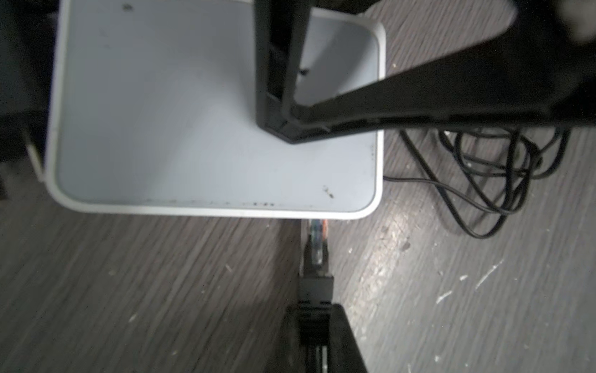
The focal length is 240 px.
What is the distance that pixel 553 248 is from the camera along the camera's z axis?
12.0 cm

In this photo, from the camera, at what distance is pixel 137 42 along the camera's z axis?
0.266 ft

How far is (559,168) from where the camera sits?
0.124 meters

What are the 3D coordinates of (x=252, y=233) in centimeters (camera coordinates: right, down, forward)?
(-1.8, 1.8, 10.0)

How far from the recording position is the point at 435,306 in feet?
0.355

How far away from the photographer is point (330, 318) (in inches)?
3.25

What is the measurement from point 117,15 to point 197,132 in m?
0.043

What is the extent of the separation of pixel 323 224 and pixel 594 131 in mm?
176

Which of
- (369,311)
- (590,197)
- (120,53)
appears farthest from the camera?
(590,197)

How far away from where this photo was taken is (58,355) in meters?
0.089

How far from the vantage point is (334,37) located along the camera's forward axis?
88 millimetres

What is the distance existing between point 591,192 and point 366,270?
143 mm

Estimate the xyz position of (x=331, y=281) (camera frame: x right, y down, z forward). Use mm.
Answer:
(13, 32, 86)

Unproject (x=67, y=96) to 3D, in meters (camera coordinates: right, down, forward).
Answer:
(-0.071, -0.026, 0.078)

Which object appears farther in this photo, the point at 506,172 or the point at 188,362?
the point at 506,172

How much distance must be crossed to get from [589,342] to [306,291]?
0.529 ft

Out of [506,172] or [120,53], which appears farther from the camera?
[506,172]

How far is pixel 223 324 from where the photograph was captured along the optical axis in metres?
0.096

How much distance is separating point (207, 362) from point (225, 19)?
0.118 meters

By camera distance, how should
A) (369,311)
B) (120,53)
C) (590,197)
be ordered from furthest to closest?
1. (590,197)
2. (369,311)
3. (120,53)

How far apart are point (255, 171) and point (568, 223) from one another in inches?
6.66

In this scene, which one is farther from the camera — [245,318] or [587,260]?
[587,260]

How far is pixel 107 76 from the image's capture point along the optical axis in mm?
79
